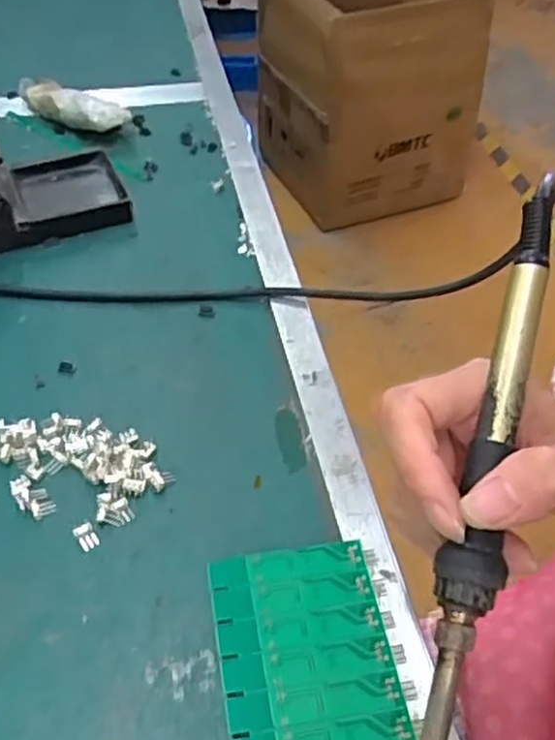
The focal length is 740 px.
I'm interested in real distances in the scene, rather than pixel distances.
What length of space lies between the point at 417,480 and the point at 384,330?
4.495 feet

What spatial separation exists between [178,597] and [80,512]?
0.196ft

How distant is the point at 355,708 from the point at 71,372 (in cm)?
21.9

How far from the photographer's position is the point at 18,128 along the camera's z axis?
55.8 cm

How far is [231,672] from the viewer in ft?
0.85

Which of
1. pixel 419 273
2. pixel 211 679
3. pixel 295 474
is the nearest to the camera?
pixel 211 679

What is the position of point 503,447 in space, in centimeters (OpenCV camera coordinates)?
(7.3, 2.5, 23.7)

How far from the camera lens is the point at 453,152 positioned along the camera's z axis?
5.913 feet

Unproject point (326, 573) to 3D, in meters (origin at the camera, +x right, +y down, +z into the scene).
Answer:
(0.020, 0.081, 0.290)

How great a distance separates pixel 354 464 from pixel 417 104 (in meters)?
1.49

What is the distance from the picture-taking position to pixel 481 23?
63.49 inches

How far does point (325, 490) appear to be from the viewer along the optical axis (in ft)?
1.08

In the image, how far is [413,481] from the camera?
0.767 feet

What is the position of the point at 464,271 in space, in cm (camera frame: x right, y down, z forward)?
(44.0, -23.1, 175.7)

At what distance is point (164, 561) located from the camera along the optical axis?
0.31 meters

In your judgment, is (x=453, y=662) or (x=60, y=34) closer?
(x=453, y=662)

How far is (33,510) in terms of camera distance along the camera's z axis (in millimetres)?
320

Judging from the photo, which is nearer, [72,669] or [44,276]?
[72,669]

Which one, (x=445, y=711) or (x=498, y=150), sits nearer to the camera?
(x=445, y=711)

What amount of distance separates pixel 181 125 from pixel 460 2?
4.014ft

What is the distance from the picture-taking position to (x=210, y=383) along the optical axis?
0.38 metres

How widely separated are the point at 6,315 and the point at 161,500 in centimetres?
15.6

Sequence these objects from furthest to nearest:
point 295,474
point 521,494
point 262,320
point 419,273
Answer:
point 419,273 > point 262,320 > point 295,474 > point 521,494
